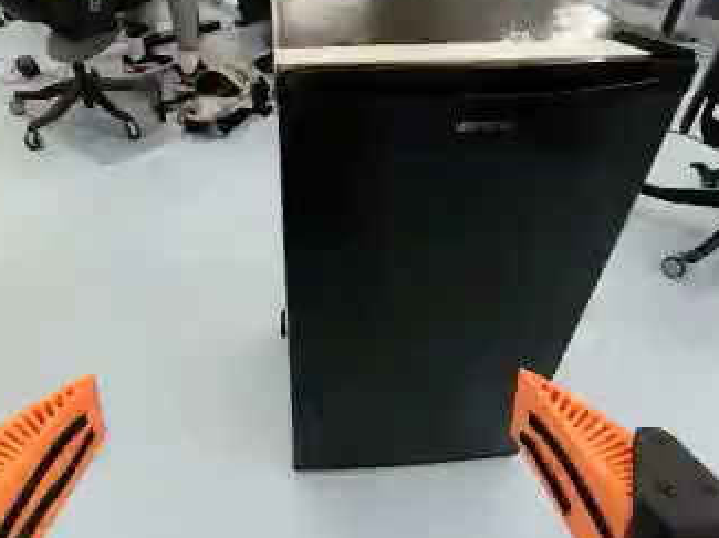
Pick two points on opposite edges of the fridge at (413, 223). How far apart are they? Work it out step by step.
Actual span ≈ 45.2 cm
Endpoints: (282, 228), (627, 215)
Apparent span = √((627 - 282)² + (228 - 215)²) = 345 px
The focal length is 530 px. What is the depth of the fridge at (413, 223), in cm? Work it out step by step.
Distance from the camera = focal length × actual span / apparent span = 530 × 45.2 / 345 = 69.4 cm
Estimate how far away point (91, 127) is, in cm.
229.5
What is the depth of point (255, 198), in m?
1.836
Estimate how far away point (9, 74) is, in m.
2.841
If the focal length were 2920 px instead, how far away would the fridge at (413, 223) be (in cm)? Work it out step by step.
Distance from the camera = focal length × actual span / apparent span = 2920 × 45.2 / 345 = 382.6 cm
